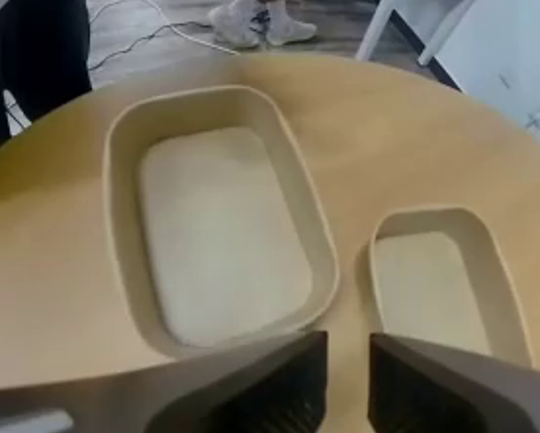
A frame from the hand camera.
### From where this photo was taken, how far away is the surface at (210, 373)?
About 8.0 cm

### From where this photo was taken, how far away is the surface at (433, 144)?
About 28.2 cm

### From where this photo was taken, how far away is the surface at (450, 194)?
About 25.7 cm

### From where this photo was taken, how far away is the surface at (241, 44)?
About 131.6 cm

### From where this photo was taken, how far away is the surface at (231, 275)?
About 20.6 cm

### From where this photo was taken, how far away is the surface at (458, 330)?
About 20.4 cm

